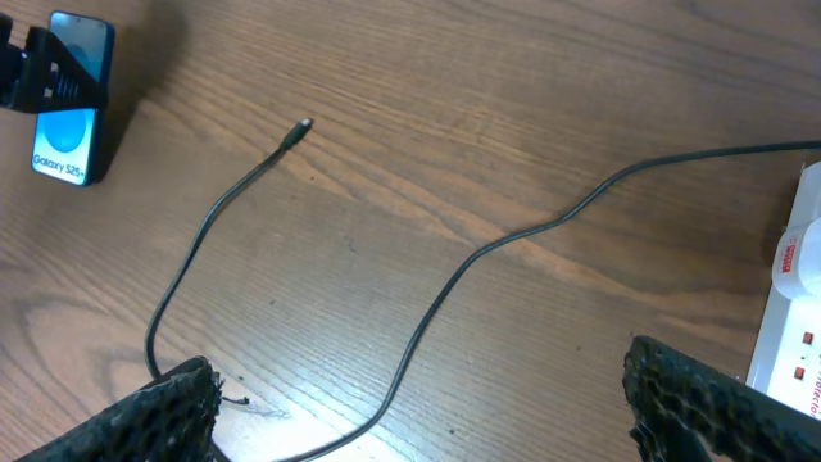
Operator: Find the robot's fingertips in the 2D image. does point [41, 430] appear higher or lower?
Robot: Lower
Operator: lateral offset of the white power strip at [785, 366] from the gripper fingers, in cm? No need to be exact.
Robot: right 23
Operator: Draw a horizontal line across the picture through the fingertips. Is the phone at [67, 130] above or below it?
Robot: Above
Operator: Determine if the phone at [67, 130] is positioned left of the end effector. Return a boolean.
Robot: True
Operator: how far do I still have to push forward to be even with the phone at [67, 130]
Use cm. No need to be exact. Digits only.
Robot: 31
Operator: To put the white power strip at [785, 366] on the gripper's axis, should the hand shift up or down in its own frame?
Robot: down
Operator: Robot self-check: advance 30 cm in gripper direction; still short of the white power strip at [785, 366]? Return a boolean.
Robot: False
